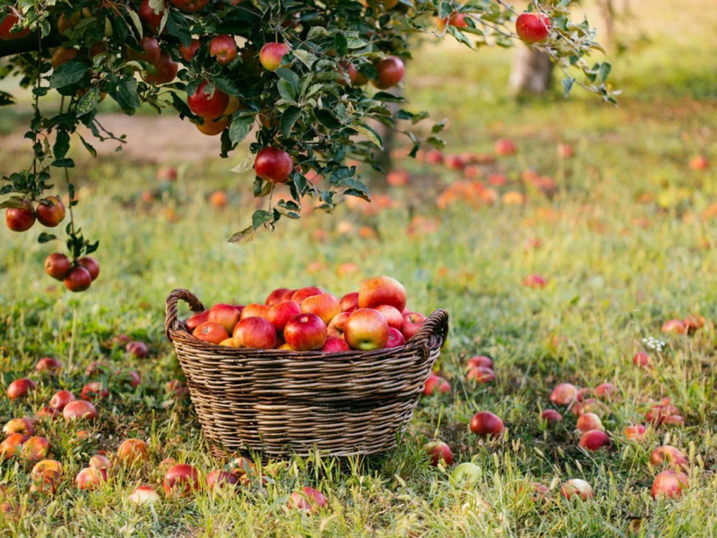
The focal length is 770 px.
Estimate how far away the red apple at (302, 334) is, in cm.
221.7
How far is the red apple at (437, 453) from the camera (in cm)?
243.0
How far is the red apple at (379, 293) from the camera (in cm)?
249.8
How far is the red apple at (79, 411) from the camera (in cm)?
262.3
